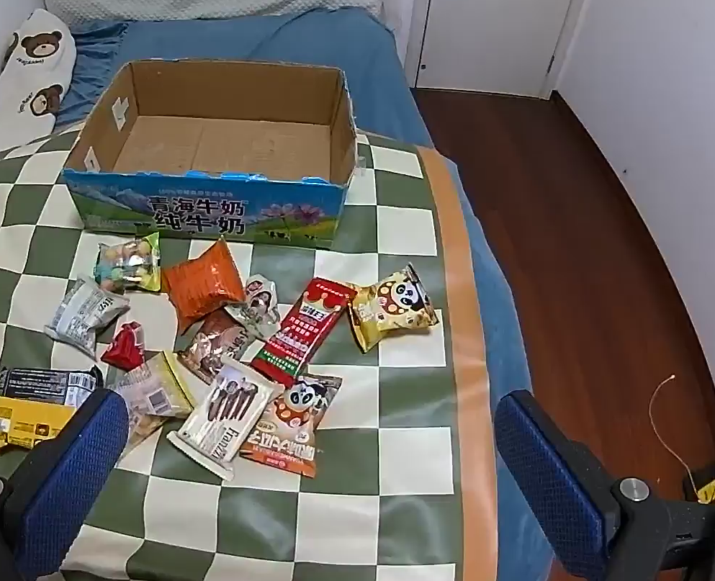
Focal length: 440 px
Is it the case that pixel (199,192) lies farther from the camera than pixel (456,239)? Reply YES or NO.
NO

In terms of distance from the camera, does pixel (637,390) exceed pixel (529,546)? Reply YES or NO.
YES

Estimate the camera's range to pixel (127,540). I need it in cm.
39.2 cm

